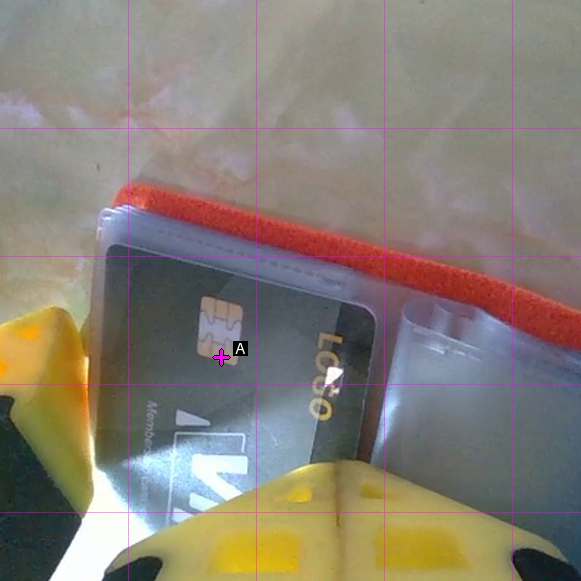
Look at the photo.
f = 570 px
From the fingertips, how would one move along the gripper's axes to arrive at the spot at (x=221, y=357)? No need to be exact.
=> Left 0.02 metres / up 0.02 metres / forward 0.02 metres
